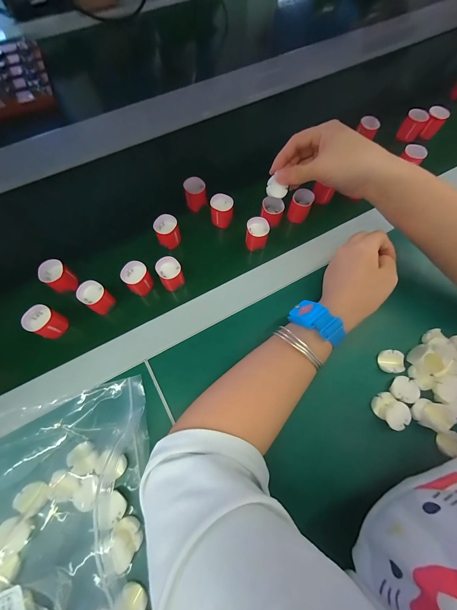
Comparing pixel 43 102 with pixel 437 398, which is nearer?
pixel 437 398

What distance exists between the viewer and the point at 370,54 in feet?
1.693

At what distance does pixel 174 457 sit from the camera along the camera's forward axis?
7.33 inches

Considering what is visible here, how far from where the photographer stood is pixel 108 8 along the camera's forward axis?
0.560 meters

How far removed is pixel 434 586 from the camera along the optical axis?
0.384ft

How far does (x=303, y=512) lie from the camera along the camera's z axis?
22.0 cm

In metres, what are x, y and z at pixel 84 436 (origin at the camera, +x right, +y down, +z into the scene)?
(-0.145, 0.133, 0.256)

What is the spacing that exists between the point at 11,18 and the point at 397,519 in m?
1.005

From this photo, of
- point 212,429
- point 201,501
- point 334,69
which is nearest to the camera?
point 201,501

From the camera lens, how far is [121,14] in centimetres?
57.5

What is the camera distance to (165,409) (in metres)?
0.268

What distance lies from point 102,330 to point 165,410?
0.504 feet

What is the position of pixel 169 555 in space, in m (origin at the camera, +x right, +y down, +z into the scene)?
(-0.031, 0.132, 0.133)

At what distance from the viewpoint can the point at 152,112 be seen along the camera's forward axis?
0.448 m

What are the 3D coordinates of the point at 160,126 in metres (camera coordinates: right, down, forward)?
(-0.118, -0.312, 0.443)

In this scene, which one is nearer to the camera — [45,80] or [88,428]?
[88,428]

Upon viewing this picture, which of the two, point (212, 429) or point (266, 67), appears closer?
point (212, 429)

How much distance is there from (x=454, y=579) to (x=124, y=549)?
23.3 centimetres

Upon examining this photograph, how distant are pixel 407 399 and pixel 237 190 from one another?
21.90 inches

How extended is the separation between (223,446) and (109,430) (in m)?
0.137

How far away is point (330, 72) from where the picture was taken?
0.500m

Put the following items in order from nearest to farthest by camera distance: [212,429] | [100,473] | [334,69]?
1. [212,429]
2. [100,473]
3. [334,69]

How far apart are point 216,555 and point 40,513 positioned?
21.2 cm
